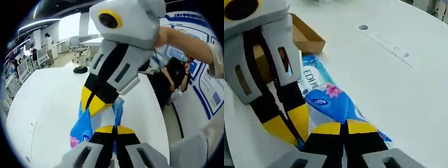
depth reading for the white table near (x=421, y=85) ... 29 cm
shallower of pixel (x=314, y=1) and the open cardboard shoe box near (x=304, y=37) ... the open cardboard shoe box near (x=304, y=37)
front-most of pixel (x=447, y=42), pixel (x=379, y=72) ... pixel (x=379, y=72)
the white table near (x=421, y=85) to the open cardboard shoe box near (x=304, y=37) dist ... 41 cm
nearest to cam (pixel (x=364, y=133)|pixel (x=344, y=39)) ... pixel (x=364, y=133)
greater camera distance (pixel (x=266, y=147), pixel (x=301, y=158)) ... pixel (x=266, y=147)
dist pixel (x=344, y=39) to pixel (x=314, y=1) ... 52 cm
